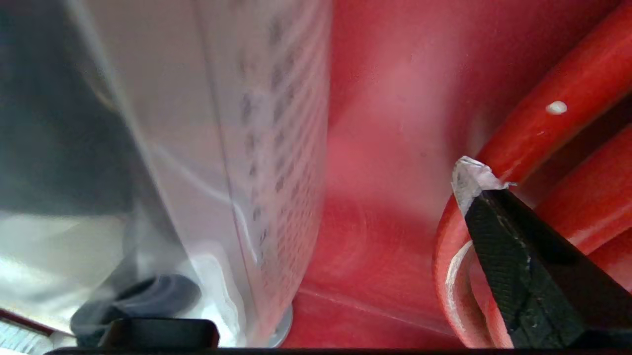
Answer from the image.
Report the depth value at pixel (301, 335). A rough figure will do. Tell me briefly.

Looks like 0.42 m.

